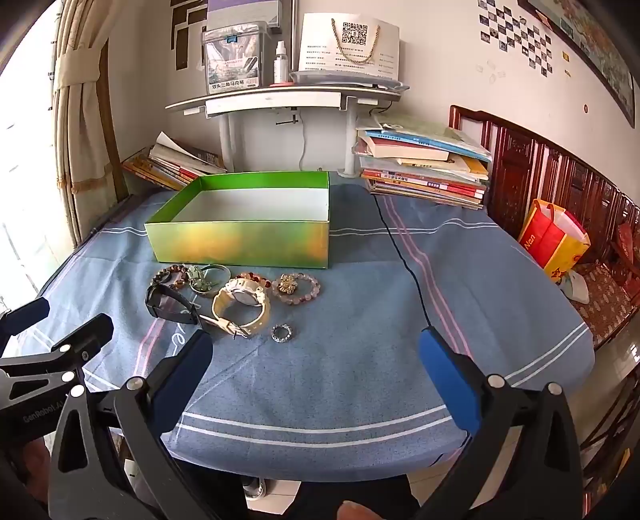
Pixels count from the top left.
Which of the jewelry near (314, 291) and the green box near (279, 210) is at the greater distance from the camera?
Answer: The green box is farther.
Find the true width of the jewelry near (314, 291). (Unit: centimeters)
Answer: The jewelry near (314, 291): about 5.9 centimeters.
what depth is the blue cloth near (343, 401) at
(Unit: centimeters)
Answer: Around 19.4 centimeters.
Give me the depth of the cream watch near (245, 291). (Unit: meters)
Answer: About 0.259 meters.
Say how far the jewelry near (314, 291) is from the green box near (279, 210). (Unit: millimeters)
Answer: Around 229 millimeters.
